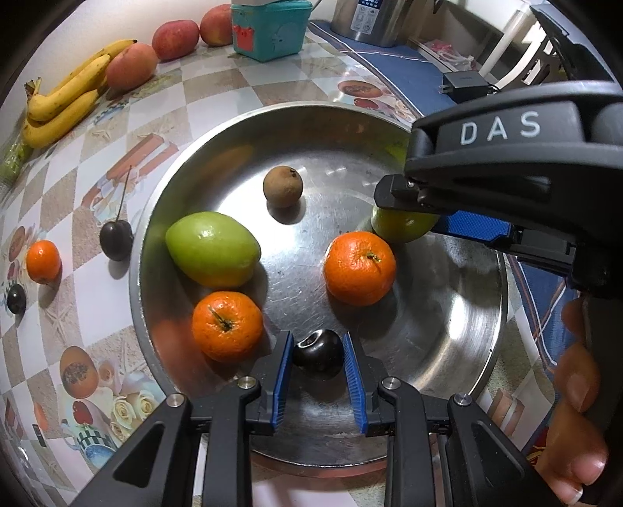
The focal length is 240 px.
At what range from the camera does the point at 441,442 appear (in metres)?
0.060

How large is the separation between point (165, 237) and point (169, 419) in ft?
0.309

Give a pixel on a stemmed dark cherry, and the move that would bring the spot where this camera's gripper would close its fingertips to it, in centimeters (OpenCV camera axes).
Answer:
(116,240), offset (-12.4, -5.6, -2.0)

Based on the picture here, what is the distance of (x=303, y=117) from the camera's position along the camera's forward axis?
146mm

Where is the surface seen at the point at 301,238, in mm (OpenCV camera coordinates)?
(-9, -23, 150)

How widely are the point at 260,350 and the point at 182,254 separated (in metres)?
0.068

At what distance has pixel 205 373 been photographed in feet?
0.356

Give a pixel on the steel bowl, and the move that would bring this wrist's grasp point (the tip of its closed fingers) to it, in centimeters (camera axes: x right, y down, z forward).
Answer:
(155, 218), offset (-8.8, -6.6, -2.2)

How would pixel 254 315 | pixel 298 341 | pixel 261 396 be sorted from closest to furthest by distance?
pixel 261 396 → pixel 254 315 → pixel 298 341

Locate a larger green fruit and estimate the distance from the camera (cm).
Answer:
(212, 249), 10.6 cm

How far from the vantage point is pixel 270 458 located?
0.085 m

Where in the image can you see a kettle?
(370,19)

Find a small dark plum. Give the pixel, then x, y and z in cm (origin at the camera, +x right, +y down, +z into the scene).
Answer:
(318, 353), at (0.2, 3.8, 11.1)

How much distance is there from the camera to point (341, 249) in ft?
0.395

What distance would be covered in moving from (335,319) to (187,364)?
0.088 meters

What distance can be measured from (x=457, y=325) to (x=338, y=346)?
94 mm

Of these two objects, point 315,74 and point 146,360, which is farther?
point 315,74

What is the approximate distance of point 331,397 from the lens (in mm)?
128

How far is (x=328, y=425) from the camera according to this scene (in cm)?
11.7

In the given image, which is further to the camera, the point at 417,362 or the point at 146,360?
the point at 417,362

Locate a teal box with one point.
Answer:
[269, 27]

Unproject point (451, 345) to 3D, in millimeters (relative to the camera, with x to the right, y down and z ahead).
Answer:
(94, 49, 141)

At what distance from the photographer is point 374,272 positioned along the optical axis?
0.114m
